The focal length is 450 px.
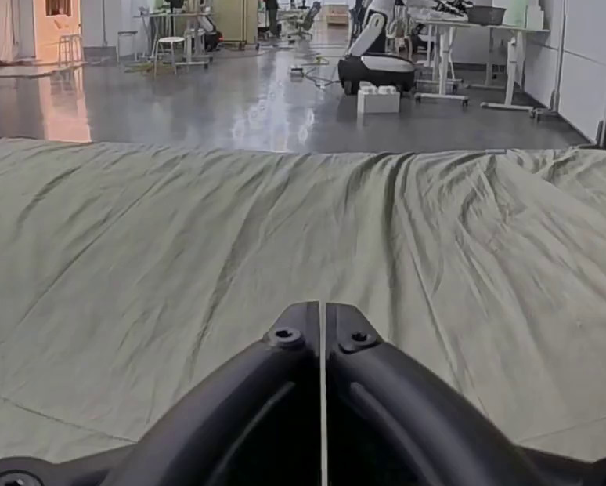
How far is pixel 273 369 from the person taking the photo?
8.6cm

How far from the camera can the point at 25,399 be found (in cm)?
36.8

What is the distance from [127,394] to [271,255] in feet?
0.963

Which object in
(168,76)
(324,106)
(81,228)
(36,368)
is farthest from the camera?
(168,76)

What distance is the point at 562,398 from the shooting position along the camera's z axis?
0.374 m

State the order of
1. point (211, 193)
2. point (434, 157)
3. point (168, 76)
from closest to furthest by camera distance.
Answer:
point (211, 193)
point (434, 157)
point (168, 76)

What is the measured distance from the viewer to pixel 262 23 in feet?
21.150

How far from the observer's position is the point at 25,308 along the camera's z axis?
1.592ft

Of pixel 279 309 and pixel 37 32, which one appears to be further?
pixel 37 32

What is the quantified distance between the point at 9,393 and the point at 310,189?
1.995 feet

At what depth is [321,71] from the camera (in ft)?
15.796

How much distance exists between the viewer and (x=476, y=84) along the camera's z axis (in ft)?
14.174

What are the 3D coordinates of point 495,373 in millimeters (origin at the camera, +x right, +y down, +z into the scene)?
(187, 140, 417)

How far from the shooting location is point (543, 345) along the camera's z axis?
440mm

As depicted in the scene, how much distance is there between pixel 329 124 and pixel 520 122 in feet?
4.982

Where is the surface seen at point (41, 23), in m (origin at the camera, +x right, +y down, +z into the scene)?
(-4.386, -3.276, 5.841)

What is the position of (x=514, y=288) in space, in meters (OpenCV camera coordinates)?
(0.265, 0.070, 0.532)

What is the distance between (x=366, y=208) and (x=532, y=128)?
2855 millimetres

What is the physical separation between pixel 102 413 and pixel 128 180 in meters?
0.580

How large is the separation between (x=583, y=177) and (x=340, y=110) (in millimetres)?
2868

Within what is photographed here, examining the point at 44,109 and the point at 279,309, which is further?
the point at 44,109

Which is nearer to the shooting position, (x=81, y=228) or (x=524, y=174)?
(x=81, y=228)

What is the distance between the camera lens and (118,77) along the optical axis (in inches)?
194.80
